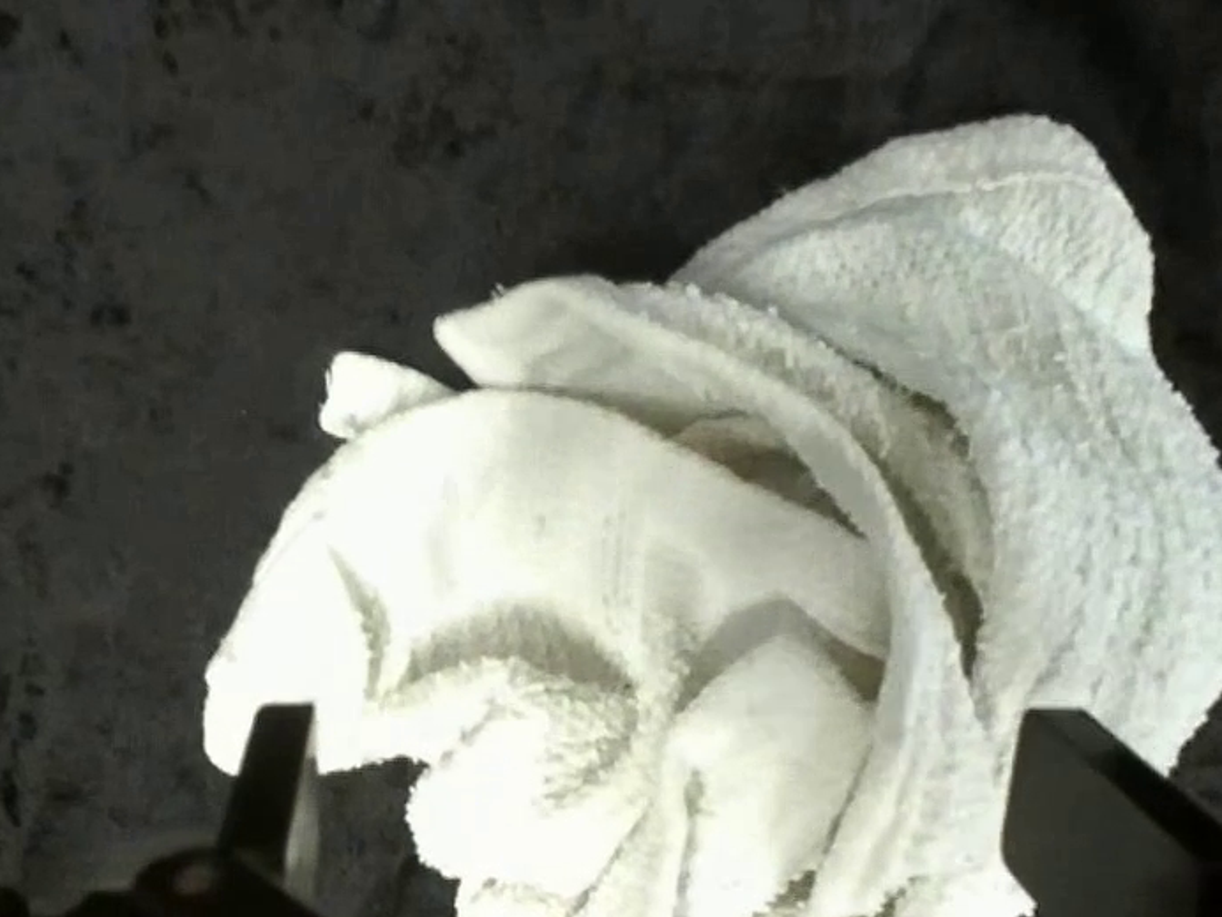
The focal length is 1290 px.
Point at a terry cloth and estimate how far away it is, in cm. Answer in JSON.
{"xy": [668, 550], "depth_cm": 20.1}
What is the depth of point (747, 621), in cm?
19.6
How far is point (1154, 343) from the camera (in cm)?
22.3
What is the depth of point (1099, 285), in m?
0.202
